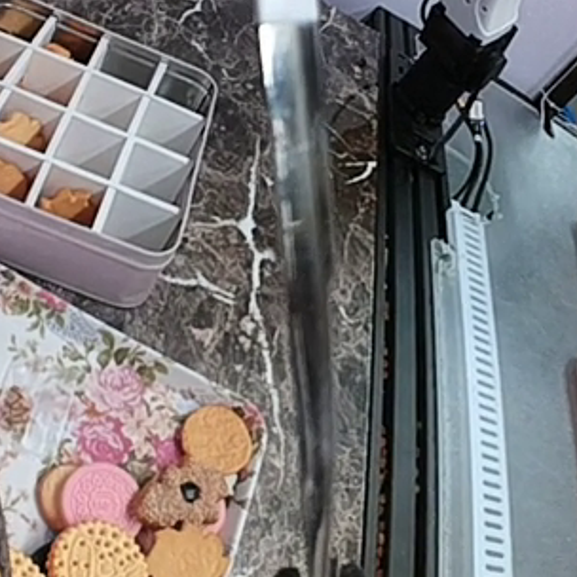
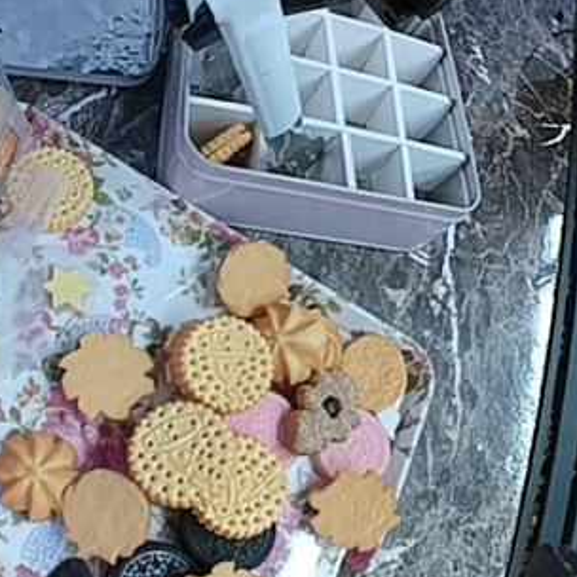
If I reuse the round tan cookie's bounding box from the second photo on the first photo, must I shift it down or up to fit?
Down

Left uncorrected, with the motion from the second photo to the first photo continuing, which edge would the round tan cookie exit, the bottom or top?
Bottom

